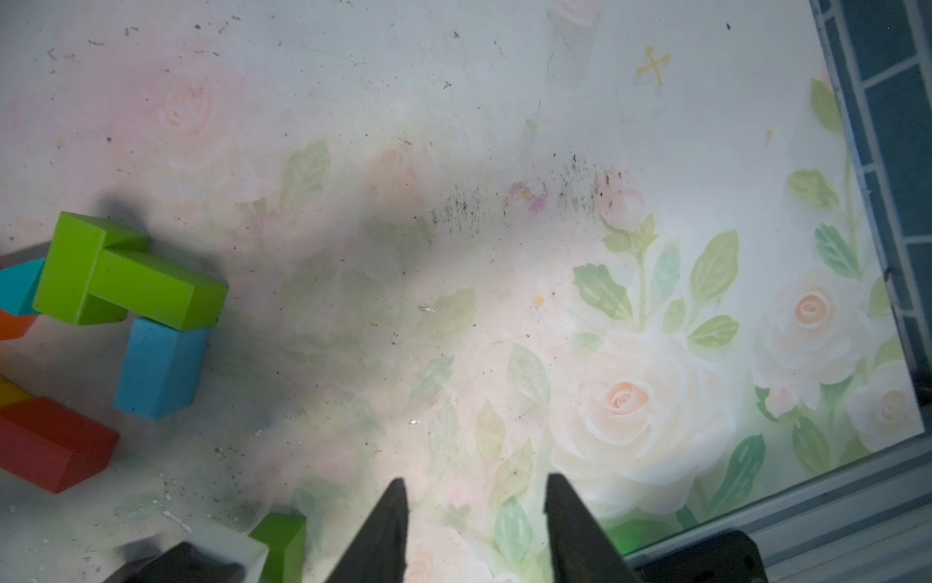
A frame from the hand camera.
Operator: Report the green brick at (x=85, y=235)'s offset above or below the gripper's aim line in the gripper's own frame. I need it in inches. Tell me briefly.
Robot: Jog 1.1 inches up.
Operator: hmm, the green brick at (x=85, y=235)... left of my hand or right? Tell me briefly.
Robot: Confirmed: left.
Operator: how far forward must the claw go to be level with the green brick at (x=85, y=235)
I need it in inches. Tell me briefly.
Robot: 5.3 inches in the pointing direction.
